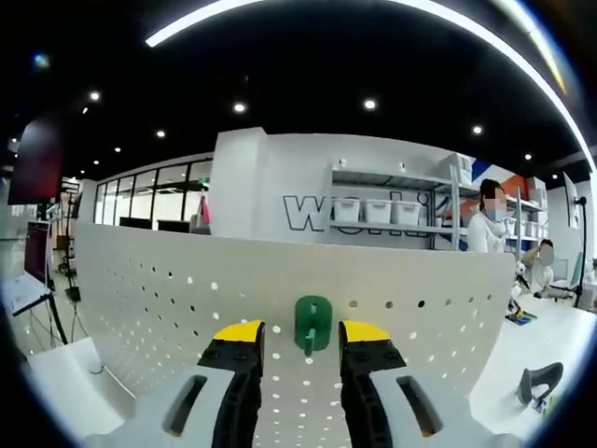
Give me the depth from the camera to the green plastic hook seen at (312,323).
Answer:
0.124 metres
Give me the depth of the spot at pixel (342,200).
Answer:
1.965 metres
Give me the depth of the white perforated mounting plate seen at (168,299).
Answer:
0.148 metres
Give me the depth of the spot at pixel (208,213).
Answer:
2.398 metres
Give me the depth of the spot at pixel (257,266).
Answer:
0.134 metres
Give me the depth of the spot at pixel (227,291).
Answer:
0.137 metres
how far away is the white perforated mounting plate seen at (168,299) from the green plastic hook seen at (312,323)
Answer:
0.136 metres
